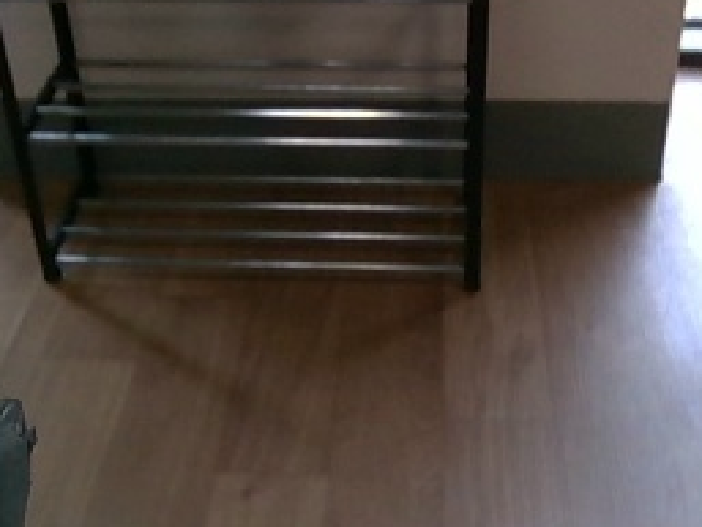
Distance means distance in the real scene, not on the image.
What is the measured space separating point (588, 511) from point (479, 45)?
504 mm

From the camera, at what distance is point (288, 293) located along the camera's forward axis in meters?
1.218

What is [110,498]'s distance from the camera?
3.240ft

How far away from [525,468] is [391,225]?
409mm

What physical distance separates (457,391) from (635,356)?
19.2cm

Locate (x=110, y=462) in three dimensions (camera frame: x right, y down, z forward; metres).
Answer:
(-0.220, 0.182, 1.023)

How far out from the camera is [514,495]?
38.54 inches

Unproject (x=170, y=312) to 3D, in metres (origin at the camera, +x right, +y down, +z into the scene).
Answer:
(-0.195, 0.052, 1.197)

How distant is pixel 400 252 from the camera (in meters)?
1.280

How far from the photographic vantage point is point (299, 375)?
111.0 centimetres

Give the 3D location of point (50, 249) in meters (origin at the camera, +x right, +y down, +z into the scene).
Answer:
(-0.343, -0.017, 1.260)

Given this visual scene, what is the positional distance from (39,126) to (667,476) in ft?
2.948

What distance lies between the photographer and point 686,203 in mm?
1344

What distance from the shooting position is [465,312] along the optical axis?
3.879 ft

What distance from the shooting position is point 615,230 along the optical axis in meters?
1.302

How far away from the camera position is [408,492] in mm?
984
